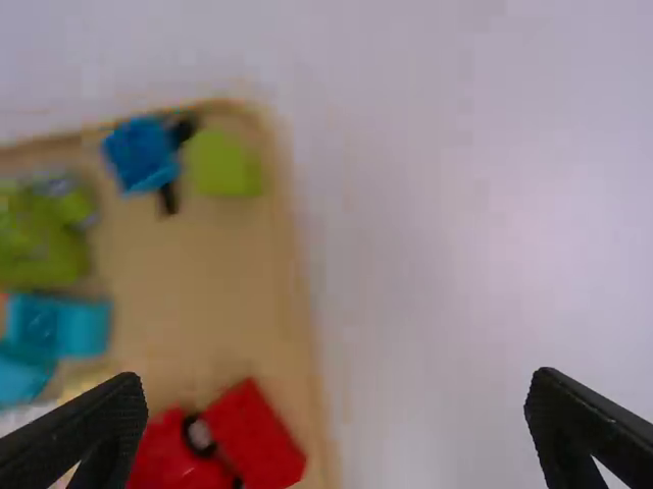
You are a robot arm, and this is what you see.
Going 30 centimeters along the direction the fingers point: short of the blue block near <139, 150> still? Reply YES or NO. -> NO
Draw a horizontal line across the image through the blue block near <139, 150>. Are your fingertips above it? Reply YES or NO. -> NO
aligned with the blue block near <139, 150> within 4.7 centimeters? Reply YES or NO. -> NO
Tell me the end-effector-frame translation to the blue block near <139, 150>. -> left 10.4 centimeters, up 2.7 centimeters, forward 14.1 centimeters
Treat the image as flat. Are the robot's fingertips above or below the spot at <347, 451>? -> above
